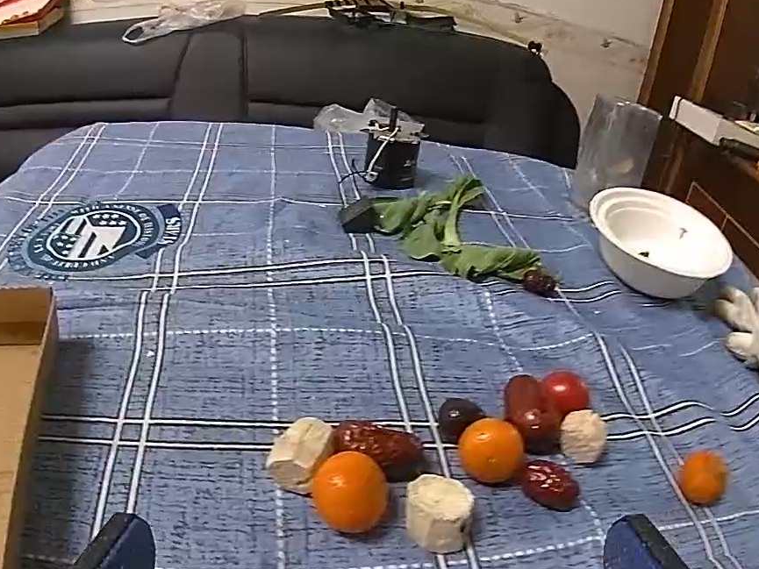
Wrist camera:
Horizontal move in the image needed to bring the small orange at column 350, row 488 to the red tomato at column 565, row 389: right.
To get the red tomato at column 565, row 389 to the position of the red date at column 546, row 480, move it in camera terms 1.0 in left, 1.7 in down and 1.9 in back.
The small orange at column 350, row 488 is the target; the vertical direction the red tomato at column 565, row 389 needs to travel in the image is down.
